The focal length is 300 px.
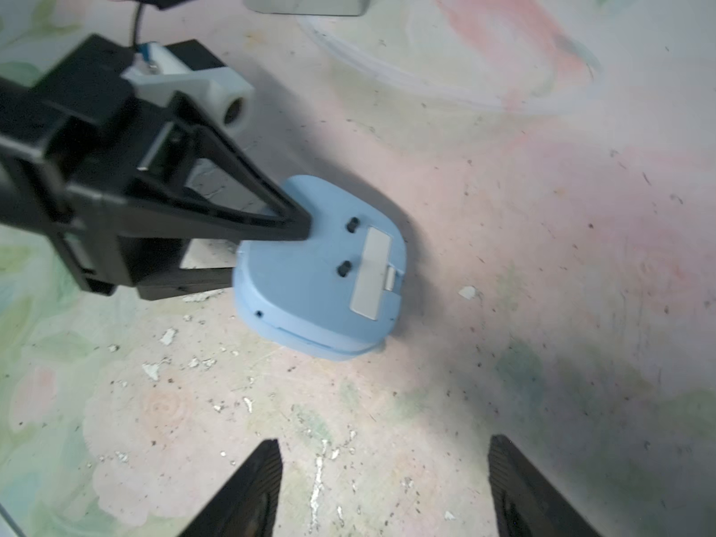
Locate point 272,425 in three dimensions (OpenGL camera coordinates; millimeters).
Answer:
(-59, -101, -209)

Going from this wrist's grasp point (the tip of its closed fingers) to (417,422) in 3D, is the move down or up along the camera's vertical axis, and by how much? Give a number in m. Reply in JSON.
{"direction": "down", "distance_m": 0.044}

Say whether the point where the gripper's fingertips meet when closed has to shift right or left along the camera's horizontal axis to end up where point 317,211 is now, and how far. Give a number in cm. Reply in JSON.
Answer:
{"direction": "left", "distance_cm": 2.9}

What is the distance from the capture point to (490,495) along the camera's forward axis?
18.5 cm

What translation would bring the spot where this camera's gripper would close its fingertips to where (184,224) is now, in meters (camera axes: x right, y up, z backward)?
(-0.081, 0.071, -0.043)

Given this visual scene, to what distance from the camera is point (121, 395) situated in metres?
0.22

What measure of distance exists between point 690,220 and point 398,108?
0.24 meters

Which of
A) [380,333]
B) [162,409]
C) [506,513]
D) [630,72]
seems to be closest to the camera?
[506,513]

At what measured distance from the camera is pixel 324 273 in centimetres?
16.6

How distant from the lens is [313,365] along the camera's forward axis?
0.22 meters

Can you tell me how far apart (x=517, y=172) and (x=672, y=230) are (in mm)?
119

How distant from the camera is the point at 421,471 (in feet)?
0.63

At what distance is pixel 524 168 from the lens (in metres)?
0.24

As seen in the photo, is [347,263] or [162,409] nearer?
[347,263]

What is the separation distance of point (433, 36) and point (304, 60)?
0.12 m

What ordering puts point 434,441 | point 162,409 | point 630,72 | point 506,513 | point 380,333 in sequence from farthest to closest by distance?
point 630,72, point 162,409, point 434,441, point 380,333, point 506,513

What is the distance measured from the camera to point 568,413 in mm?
192

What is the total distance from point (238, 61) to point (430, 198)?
0.21 metres

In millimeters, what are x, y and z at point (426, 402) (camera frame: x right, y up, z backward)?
(48, -86, -202)

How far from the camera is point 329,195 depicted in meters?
0.19

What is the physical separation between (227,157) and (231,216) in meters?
0.03

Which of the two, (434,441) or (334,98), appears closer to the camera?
(434,441)

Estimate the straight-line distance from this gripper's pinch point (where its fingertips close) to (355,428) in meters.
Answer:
0.12

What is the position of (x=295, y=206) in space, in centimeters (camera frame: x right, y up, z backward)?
(-3.2, 3.0, -16.2)

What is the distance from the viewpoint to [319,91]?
270 mm

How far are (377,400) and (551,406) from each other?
0.387ft

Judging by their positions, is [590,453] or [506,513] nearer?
[506,513]
